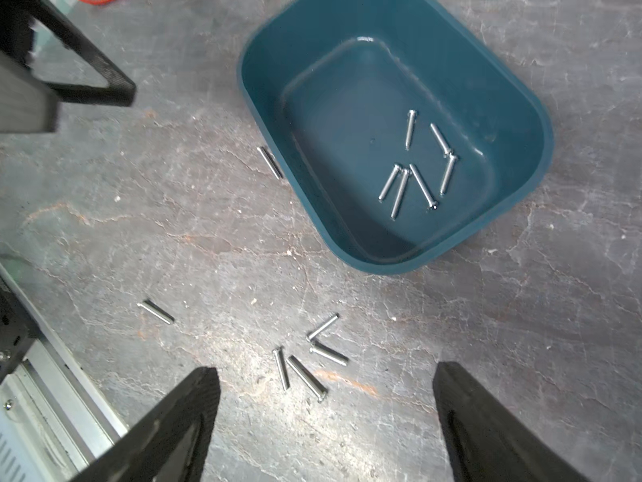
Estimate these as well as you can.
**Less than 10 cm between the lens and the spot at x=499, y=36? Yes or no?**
no

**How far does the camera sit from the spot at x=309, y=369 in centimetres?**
24

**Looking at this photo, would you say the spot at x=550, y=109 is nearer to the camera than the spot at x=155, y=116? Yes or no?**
yes

